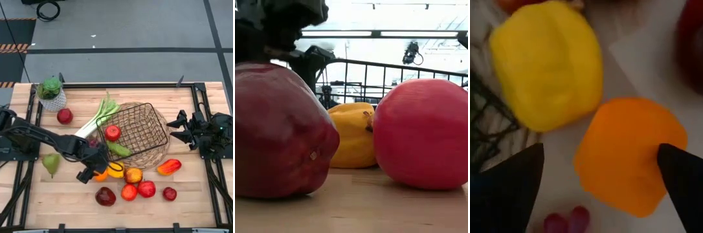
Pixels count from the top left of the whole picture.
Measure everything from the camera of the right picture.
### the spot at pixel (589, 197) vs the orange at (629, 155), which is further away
My answer is the spot at pixel (589, 197).

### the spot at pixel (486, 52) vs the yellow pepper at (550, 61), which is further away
My answer is the spot at pixel (486, 52).

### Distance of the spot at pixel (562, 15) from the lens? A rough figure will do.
The depth is 13 cm.

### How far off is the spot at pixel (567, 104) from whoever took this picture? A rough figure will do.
Approximately 13 cm.

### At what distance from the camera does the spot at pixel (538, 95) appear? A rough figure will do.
I'd estimate 12 cm.

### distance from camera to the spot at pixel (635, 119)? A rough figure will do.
12 cm or so.

